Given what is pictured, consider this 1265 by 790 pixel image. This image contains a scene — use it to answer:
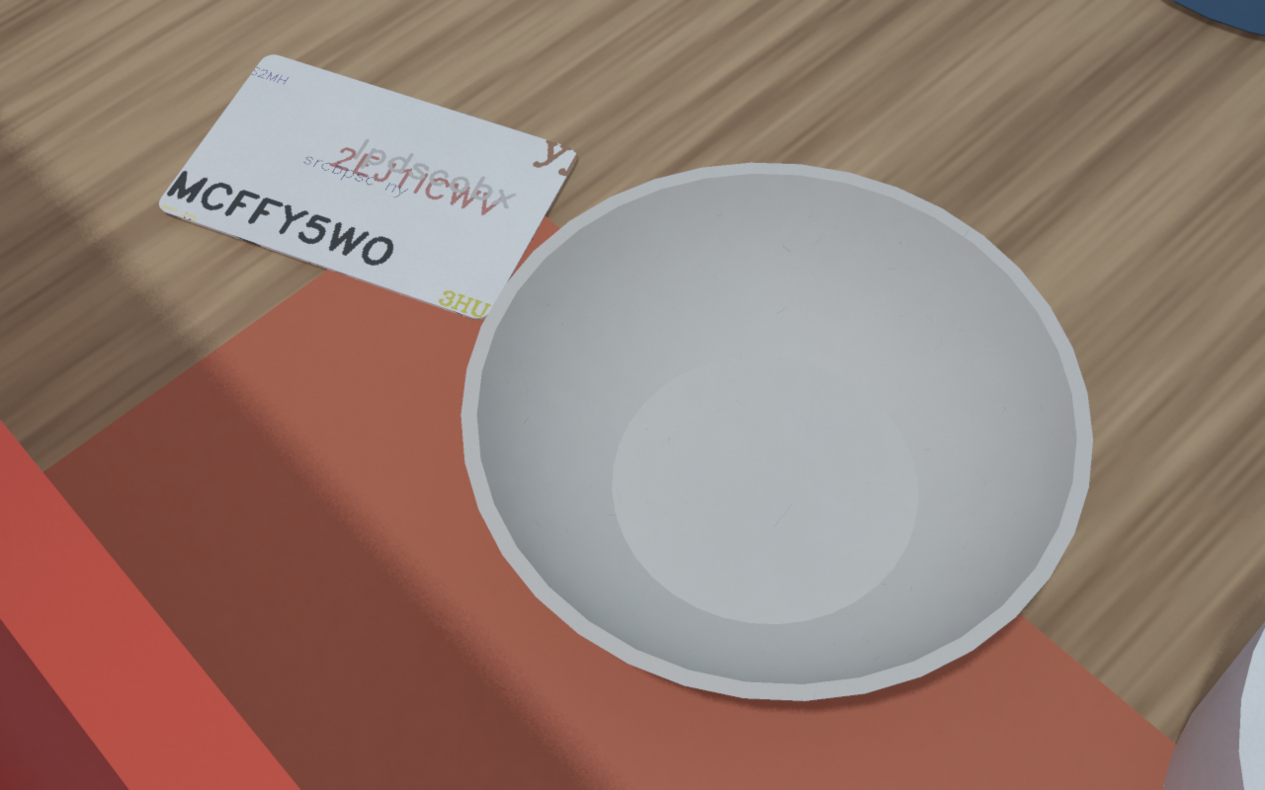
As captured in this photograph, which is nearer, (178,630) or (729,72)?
(178,630)

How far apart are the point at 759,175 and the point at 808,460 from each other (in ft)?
0.20

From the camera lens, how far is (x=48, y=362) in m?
0.36

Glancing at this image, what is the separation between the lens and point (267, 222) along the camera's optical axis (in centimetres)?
37.5

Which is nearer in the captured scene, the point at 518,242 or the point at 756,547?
the point at 756,547

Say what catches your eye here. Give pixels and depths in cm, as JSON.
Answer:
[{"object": "card", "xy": [372, 185], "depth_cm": 38.1}]

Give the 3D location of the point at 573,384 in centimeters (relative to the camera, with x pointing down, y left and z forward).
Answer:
(-0.2, 1.2, 33.5)

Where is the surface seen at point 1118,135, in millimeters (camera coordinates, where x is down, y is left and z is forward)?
(-63, -118, 391)

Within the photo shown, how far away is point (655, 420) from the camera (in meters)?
0.34

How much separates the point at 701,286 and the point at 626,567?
66 mm

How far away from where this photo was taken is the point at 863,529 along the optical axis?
1.075 ft

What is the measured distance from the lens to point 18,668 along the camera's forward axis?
1.030ft

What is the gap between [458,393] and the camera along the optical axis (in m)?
0.35

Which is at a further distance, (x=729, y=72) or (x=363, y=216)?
(x=729, y=72)

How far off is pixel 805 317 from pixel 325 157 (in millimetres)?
124

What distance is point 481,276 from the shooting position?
1.201 feet

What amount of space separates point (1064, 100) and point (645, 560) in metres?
0.17

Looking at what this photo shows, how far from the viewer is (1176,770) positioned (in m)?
0.29
